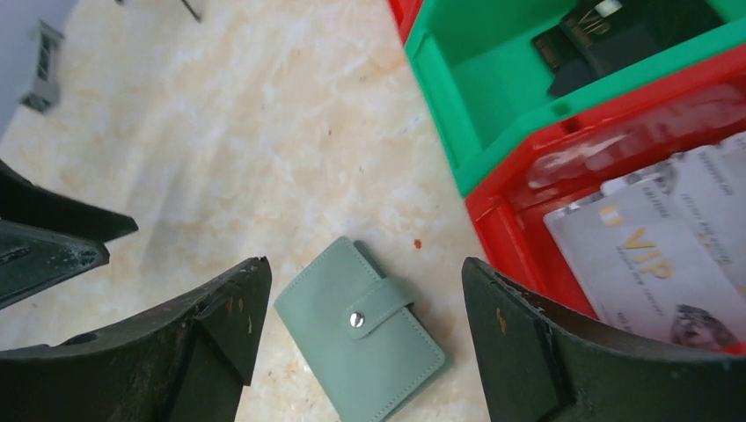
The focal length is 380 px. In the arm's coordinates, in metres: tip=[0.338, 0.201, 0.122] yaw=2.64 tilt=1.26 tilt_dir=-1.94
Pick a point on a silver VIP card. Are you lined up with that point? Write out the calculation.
Silver VIP card: at (661, 294)
Where the gripper would land, going straight down: (430, 302)
Gap right in the image ≈ 0.120 m
Gap up in the image ≈ -0.005 m, ignoring height (the point only appears above the landing spot because of the viewpoint)
Image right, in the arm's axes = (cos(yaw), sin(yaw)) = (cos(2.64), sin(2.64)) = (-0.877, 0.481)
Image up, in the arm's axes = (-sin(yaw), cos(yaw)) = (-0.481, -0.877)
Move = gap right × image right + gap up × image up = 0.120 × (-0.877, 0.481) + (-0.005) × (-0.481, -0.877) = (-0.103, 0.062) m
Goal = tip + move = (0.338, 0.201) + (-0.103, 0.062) = (0.235, 0.263) m
Distance to move = √((-0.103)² + 0.062²) = 0.120 m
Lined up (within 0.02 m)? 0.120 ≥ 0.02, so no
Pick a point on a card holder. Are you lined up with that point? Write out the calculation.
Card holder: at (374, 356)
Where the gripper would land, going straight down: (430, 302)
Gap right in the image ≈ -0.032 m
Gap up in the image ≈ -0.033 m
Image right, in the arm's axes = (cos(yaw), sin(yaw)) = (cos(2.64), sin(2.64)) = (-0.877, 0.481)
Image up, in the arm's axes = (-sin(yaw), cos(yaw)) = (-0.481, -0.877)
Move = gap right × image right + gap up × image up = -0.032 × (-0.877, 0.481) + (-0.033) × (-0.481, -0.877) = (0.044, 0.014) m
Goal = tip + move = (0.338, 0.201) + (0.044, 0.014) = (0.382, 0.215) m
Distance to move = √(0.044² + 0.014²) = 0.046 m
Lined up (within 0.02 m)? 0.046 ≥ 0.02, so no
